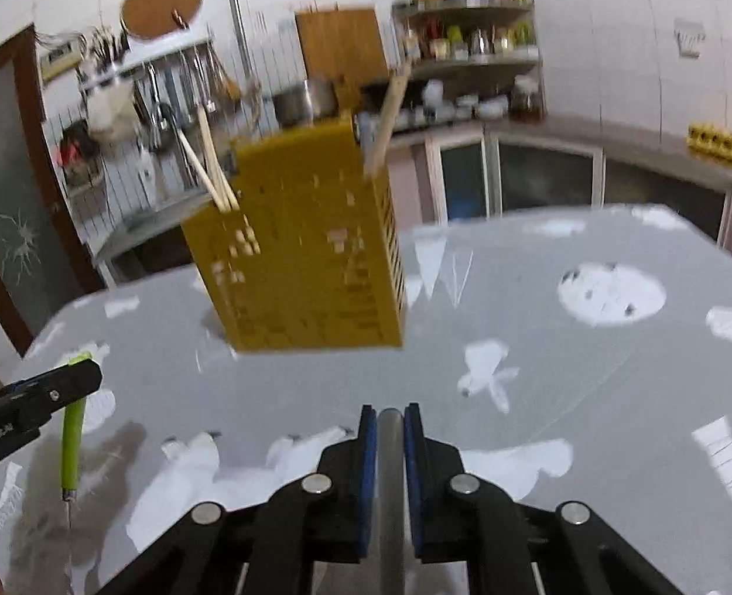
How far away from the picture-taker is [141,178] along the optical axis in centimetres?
124.9

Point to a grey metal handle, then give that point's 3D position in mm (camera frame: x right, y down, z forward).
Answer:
(390, 463), at (8, 57, 116)

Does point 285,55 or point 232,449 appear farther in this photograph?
point 285,55

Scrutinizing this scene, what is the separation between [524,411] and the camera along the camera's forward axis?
0.649 feet

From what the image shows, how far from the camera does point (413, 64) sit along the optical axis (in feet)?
5.25

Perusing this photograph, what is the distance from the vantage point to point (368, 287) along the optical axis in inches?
10.07

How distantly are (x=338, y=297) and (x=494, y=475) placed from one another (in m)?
0.16

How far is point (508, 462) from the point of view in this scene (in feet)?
0.56

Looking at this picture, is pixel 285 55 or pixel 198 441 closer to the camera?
pixel 198 441

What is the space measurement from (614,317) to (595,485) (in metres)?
0.15

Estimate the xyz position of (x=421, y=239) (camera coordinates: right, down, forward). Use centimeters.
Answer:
(6.3, -6.7, 40.9)

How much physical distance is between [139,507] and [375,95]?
5.076ft

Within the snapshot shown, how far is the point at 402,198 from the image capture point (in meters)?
1.38

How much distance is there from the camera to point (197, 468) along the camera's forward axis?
0.680ft

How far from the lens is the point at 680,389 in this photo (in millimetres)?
170

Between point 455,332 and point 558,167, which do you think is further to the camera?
point 558,167

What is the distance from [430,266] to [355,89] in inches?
58.62

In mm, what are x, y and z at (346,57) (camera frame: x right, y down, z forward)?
(-114, -1179, 1491)
